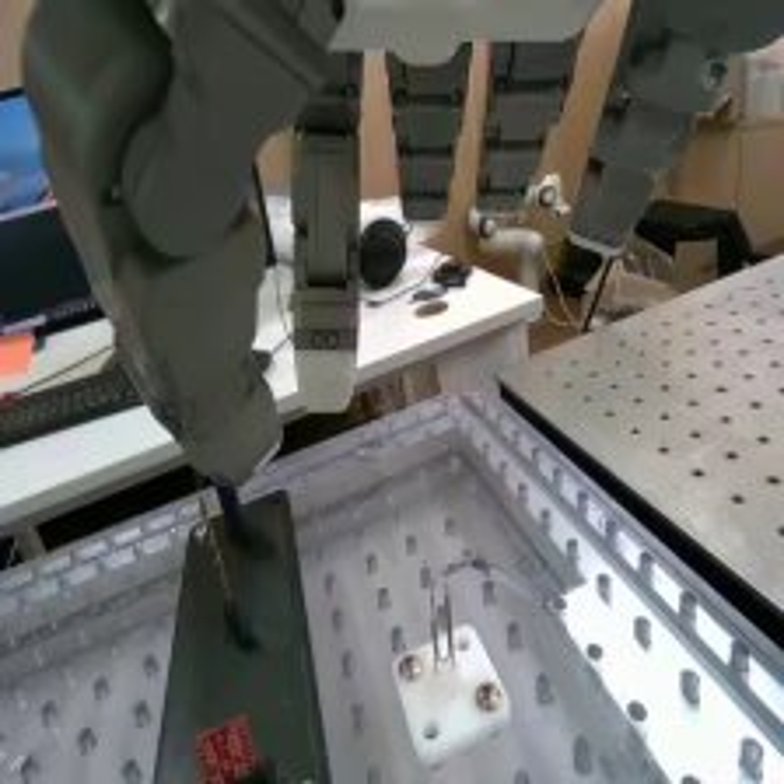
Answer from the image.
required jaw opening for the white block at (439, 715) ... 1.6 in
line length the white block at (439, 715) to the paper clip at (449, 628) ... 1.2 in
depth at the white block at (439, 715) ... 7.4 in
